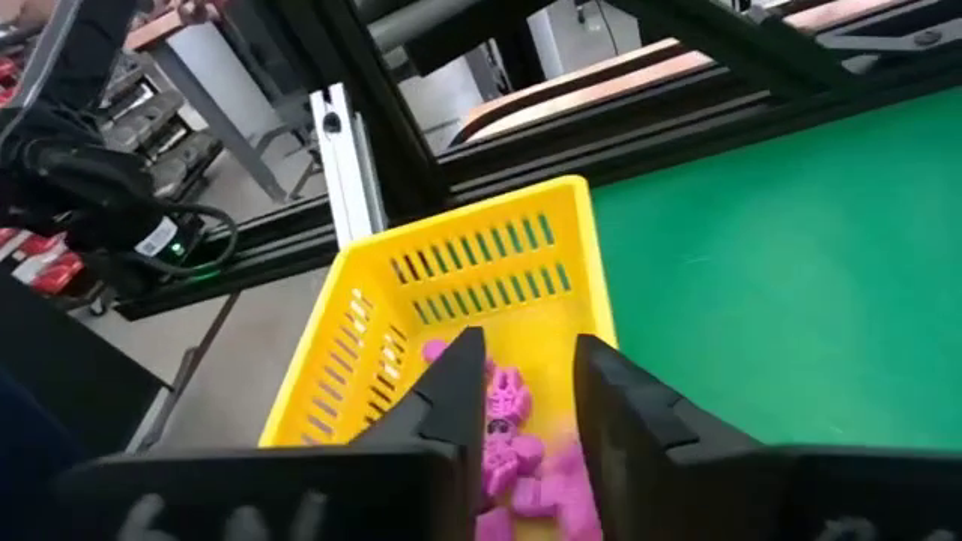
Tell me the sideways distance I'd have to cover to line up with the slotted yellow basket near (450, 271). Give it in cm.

left: 2.7cm

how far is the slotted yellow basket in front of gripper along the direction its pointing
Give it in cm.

9.9cm

